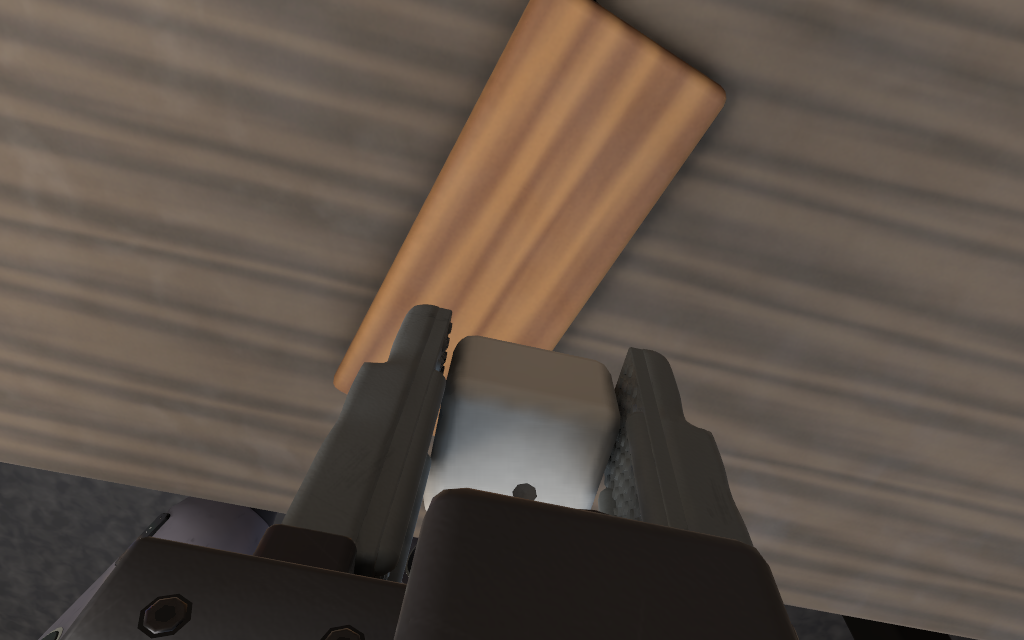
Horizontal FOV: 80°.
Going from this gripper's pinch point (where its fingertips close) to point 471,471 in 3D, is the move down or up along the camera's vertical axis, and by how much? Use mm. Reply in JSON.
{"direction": "down", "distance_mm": 20}

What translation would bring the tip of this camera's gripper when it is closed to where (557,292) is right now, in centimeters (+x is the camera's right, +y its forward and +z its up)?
(1.7, 13.3, 2.7)

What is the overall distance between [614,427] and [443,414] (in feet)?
0.12

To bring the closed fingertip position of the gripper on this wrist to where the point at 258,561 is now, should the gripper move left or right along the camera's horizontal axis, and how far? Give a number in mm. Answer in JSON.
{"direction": "left", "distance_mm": 33}

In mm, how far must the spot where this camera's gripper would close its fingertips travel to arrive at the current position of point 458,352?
23

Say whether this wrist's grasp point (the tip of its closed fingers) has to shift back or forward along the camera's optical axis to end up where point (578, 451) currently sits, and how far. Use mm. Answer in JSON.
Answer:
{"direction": "back", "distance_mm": 23}

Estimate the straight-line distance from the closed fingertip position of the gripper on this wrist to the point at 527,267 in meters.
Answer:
0.13

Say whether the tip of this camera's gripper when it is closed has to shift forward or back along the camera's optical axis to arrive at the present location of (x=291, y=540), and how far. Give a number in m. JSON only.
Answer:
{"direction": "back", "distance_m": 0.076}

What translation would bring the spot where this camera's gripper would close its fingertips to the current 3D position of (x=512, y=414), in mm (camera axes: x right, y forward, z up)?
(-4, -27, -6)

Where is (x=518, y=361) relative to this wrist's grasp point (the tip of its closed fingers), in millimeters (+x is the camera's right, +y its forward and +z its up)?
(-3, -15, 4)

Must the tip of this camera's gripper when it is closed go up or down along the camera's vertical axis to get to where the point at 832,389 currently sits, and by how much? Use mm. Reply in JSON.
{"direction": "down", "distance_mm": 23}

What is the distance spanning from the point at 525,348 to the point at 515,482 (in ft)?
0.10

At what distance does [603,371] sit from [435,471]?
4.6 centimetres

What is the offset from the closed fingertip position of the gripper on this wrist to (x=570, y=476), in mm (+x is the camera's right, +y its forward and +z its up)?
(9, -20, -21)

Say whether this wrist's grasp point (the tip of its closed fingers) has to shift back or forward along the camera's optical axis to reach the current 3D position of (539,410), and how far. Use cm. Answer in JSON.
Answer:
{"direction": "back", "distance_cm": 2.7}

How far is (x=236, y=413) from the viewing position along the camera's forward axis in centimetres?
35.1

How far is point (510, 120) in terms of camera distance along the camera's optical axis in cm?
25.6

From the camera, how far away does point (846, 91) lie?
0.26 meters

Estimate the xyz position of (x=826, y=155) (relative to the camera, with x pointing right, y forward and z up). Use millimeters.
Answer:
(141, 275, 74)

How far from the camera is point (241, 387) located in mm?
343
